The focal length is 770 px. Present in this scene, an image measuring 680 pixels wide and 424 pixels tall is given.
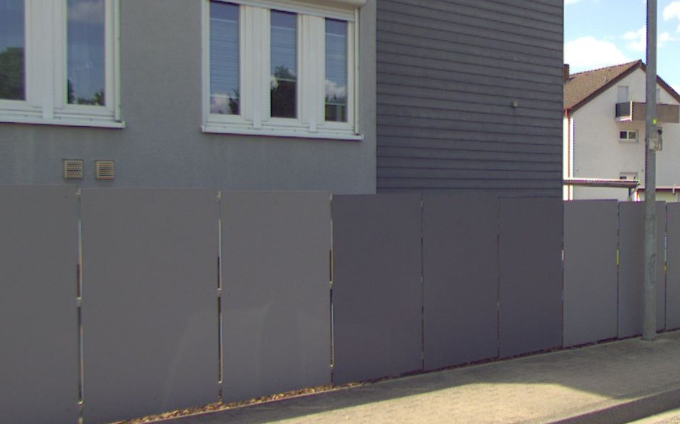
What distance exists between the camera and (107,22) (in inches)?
270

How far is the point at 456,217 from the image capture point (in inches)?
258

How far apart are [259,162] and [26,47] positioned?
219 cm

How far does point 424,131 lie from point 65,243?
6193mm

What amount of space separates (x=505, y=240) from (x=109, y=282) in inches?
138

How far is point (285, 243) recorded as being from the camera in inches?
221

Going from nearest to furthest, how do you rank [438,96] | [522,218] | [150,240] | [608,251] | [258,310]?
[150,240] → [258,310] → [522,218] → [608,251] → [438,96]

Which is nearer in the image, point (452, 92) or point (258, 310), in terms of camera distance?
point (258, 310)

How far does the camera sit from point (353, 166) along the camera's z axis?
26.7 ft

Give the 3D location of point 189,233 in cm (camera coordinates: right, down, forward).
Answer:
(-97, 13, 521)

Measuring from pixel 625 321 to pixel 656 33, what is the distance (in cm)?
295

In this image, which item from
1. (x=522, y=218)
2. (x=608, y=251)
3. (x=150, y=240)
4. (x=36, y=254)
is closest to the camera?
(x=36, y=254)

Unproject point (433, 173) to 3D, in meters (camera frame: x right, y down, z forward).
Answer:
(1.27, -0.50, 10.25)

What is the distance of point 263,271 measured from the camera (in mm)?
5508

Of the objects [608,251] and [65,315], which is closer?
[65,315]

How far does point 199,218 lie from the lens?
524 cm

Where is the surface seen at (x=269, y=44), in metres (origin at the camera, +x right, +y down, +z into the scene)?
(-0.68, -1.59, 7.69)

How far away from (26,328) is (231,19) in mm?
3823

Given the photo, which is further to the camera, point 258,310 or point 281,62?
point 281,62

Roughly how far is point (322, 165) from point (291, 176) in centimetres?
37

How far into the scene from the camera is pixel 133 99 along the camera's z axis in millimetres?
6916

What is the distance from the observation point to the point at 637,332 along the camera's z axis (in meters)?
8.11

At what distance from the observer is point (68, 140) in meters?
6.65
